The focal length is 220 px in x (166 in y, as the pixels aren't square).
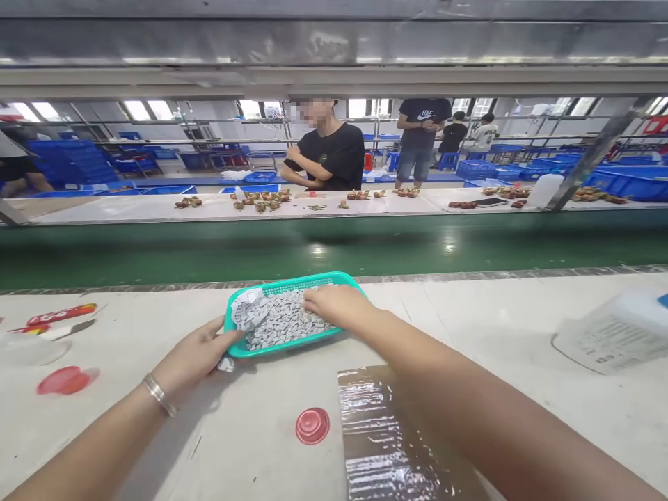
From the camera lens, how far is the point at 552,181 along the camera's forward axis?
78.3cm

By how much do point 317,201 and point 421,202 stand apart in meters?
0.465

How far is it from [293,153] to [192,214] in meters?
0.703

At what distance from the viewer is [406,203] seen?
3.103ft

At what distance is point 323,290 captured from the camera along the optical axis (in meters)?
0.321

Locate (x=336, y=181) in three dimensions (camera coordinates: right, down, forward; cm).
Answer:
(1.8, -50.2, 116.9)

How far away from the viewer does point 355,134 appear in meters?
1.091

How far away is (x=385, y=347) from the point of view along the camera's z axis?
238 mm

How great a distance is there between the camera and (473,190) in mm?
1086

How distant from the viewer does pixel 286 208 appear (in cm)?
93.4

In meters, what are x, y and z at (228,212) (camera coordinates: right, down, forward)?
(-0.429, -0.209, 0.920)

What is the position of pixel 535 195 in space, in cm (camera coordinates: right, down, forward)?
(83.2, -30.0, 83.3)

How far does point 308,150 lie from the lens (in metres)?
1.187

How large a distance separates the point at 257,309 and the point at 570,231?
4.524 feet

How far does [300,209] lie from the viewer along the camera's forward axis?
3.019ft
